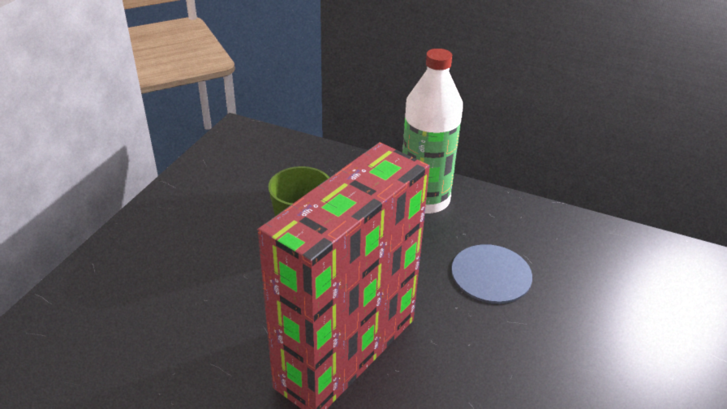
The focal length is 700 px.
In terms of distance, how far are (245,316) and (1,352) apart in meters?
0.26

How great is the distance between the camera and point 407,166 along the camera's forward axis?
0.65m

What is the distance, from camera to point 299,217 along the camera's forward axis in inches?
23.02

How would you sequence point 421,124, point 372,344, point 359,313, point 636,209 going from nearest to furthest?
point 359,313 → point 372,344 → point 421,124 → point 636,209

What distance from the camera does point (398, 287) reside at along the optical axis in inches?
28.03

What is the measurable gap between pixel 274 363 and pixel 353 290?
12.0 centimetres

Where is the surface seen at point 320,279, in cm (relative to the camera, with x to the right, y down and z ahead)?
(-3.5, 6.2, 57.2)

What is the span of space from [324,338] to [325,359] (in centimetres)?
3.1

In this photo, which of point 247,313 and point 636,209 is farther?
point 636,209

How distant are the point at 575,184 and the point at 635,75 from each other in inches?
9.95

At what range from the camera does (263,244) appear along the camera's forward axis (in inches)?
22.87

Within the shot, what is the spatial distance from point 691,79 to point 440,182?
0.53 m

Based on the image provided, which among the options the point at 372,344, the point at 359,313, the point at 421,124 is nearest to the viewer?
the point at 359,313

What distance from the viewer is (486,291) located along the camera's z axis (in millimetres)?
819

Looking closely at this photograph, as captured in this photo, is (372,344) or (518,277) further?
(518,277)

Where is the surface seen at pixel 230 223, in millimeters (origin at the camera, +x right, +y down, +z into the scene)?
(-173, 25, 907)

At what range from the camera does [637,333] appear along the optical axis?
78.0 cm

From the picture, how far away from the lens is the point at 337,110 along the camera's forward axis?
1.48 meters

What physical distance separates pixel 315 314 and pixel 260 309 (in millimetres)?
220

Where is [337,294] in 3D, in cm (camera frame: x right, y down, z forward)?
(-2.3, 7.9, 60.7)

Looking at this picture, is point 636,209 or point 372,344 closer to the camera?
point 372,344

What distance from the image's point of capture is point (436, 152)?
0.87m

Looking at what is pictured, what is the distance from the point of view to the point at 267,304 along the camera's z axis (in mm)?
629
